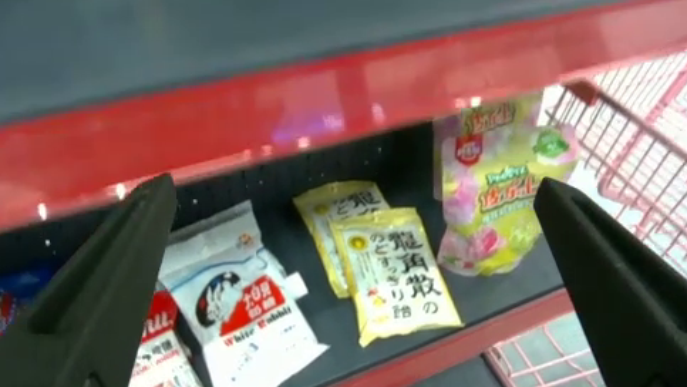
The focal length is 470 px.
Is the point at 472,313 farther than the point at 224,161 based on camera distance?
Yes

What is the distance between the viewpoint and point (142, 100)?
200mm

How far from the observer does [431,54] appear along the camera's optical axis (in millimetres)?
244

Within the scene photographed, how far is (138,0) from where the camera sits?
27.0 cm

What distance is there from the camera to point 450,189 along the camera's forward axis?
552 mm

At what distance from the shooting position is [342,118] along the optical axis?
0.23 metres

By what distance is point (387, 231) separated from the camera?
25.63 inches

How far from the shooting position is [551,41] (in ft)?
0.89

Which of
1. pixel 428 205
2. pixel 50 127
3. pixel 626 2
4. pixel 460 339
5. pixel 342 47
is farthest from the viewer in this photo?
pixel 428 205

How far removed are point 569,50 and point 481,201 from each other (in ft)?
1.00

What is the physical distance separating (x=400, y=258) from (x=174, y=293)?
0.29m

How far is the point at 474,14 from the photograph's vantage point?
0.829 ft

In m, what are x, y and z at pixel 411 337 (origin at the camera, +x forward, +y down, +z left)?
(0.565, 0.177, -0.083)

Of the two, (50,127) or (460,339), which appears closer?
(50,127)

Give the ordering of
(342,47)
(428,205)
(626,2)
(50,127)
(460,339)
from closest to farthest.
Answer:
(50,127) → (342,47) → (626,2) → (460,339) → (428,205)

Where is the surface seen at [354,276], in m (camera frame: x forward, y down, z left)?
(0.592, 0.107, -0.014)

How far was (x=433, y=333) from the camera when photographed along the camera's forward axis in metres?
0.57

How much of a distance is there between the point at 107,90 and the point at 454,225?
18.24 inches

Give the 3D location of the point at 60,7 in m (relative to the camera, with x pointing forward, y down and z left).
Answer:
(0.264, -0.106, 0.162)

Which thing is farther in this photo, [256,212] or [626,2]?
[256,212]

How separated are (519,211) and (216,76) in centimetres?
47.4

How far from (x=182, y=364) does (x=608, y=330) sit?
489 millimetres

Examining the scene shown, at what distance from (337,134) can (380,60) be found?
0.04 meters
